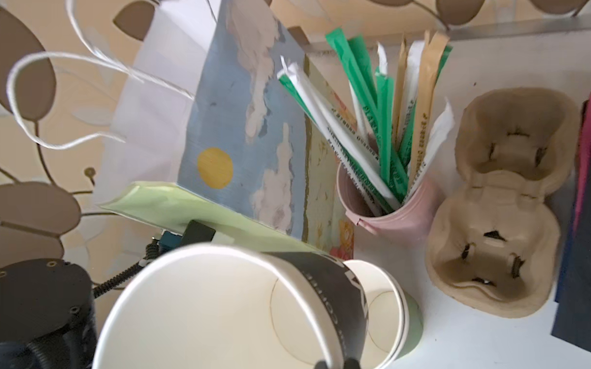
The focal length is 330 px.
1. Hey, which is nearer the camera, the spot at (24,336) or the spot at (586,189)?
the spot at (24,336)
2. Please give distance of the pulp carrier at (501,212) from the spot at (237,156). A rough figure will do. Don't use digits.
ten inches
3. What depth would a depth sensor at the camera report for the pulp carrier at (501,212)? A rough figure will do. Don't use digits.
eleven inches
4. The spot at (525,132) — depth? A rough figure will do. Don't use digits.
thirteen inches
5. Work out how far the spot at (572,304) is from the camera's viewpoint. A rough figure will do. Don't use digits.
nine inches
6. How far does the spot at (237,156) lie from the point of view of this shot? A rough figure will do. Don't use digits.
eleven inches
7. how far apart the spot at (390,187) and the spot at (586,189)
A rough figure will do. Don't use digits.
seven inches
8. Report the point-to-point distance between the spot at (24,336) and the spot at (383,165). A rough figure will do. Don't use digits.
eleven inches
